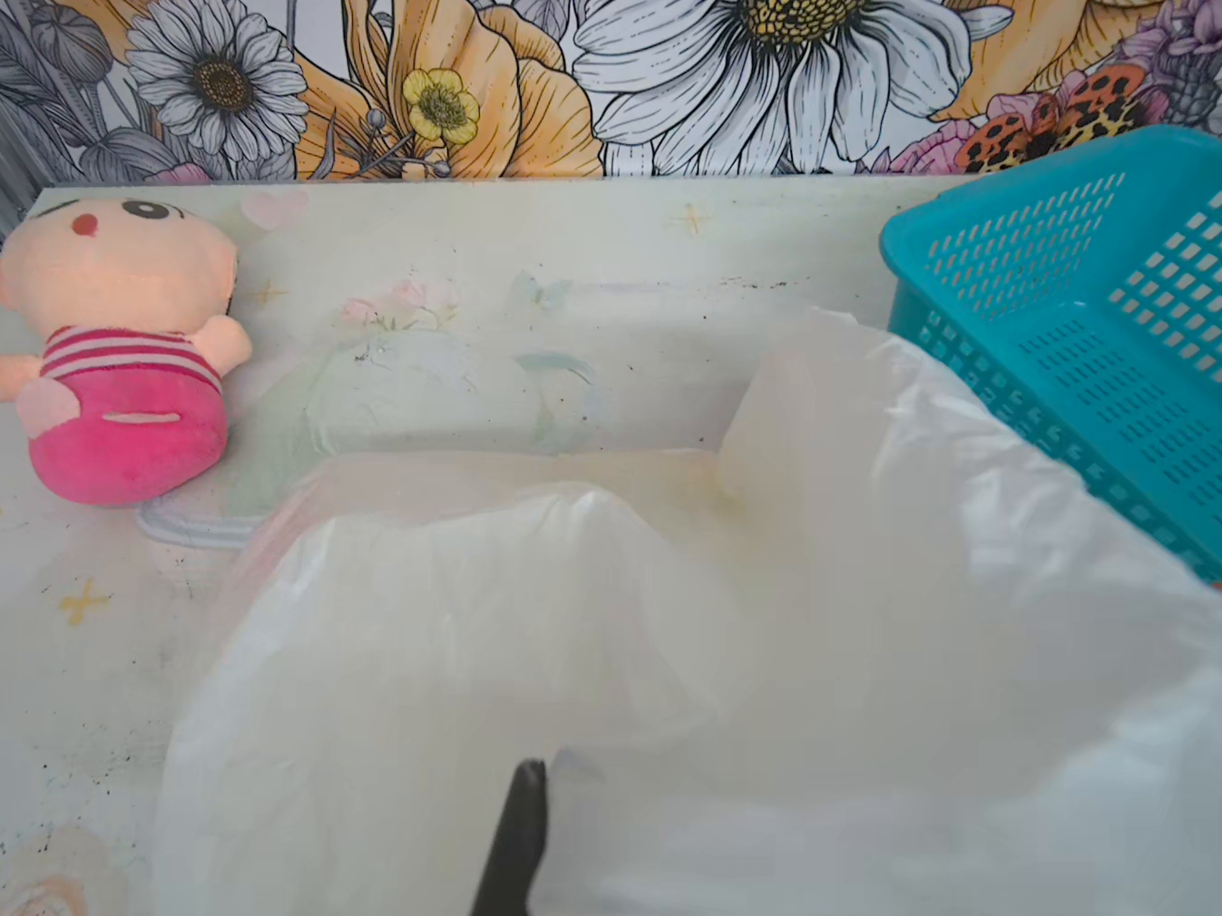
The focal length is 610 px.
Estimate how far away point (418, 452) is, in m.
0.363
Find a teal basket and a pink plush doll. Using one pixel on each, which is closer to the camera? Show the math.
Teal basket: pixel (1186, 320), depth ≈ 40.6 cm
Pink plush doll: pixel (115, 275), depth ≈ 32.2 cm
Comparison: 32.2 < 40.6
Answer: pink plush doll
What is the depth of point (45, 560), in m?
0.320
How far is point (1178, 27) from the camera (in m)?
0.477
